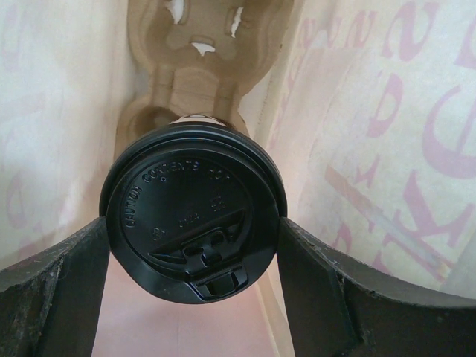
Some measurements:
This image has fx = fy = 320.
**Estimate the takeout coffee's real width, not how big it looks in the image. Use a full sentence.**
For the takeout coffee, the width is 7.5 cm.

